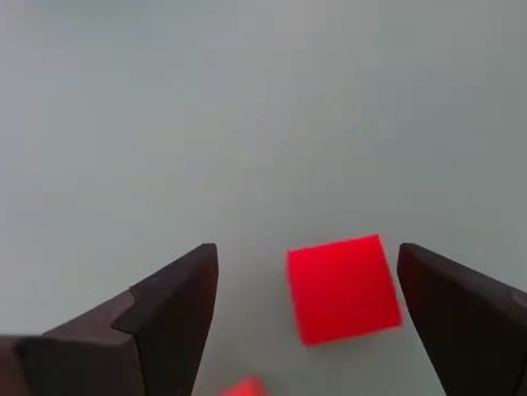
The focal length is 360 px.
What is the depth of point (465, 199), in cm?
14.5
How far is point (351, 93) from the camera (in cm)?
16.2
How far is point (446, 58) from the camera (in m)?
0.168
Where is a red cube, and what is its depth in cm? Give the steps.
Position in the image: (344, 290)
Opposite edges: (332, 243), (352, 336)
Span in the image = sqrt((352 - 332)**2 + (336 - 243)**2) = 95 px
Real span ~ 2.7 cm
Depth = focal length * real span / span in the image = 360 * 2.7 / 95 = 10.2 cm
